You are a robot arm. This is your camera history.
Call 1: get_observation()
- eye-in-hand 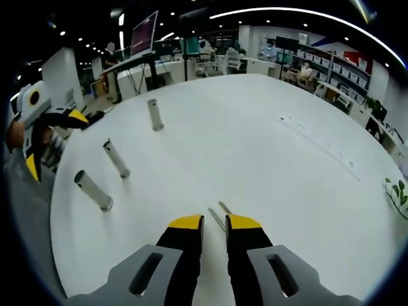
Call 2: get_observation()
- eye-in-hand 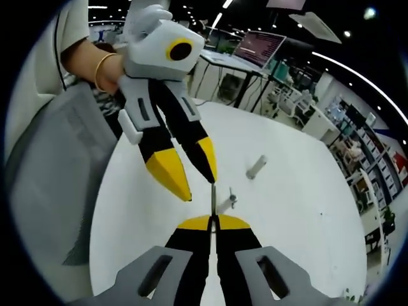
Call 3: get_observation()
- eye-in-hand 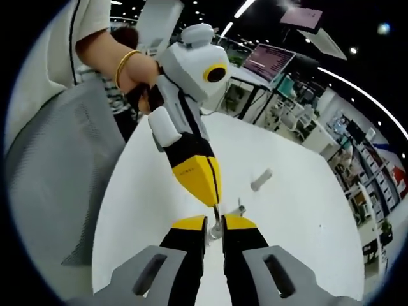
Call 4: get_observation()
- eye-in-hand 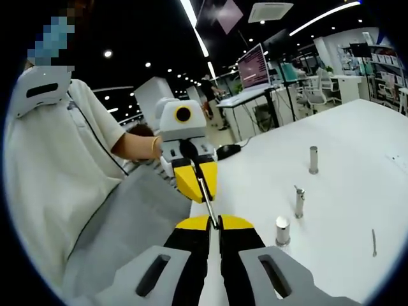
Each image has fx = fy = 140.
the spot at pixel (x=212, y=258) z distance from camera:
18.5 centimeters
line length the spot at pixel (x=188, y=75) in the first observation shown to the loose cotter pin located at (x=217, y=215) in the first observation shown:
225.3 centimeters
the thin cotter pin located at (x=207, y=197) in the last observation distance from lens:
11.9 centimeters
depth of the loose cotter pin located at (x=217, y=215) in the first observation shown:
14.0 centimeters
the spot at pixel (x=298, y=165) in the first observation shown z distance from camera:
19.2 centimeters
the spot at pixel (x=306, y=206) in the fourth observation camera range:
19.1 centimeters
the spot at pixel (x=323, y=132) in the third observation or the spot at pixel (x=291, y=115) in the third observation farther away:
the spot at pixel (x=323, y=132) in the third observation
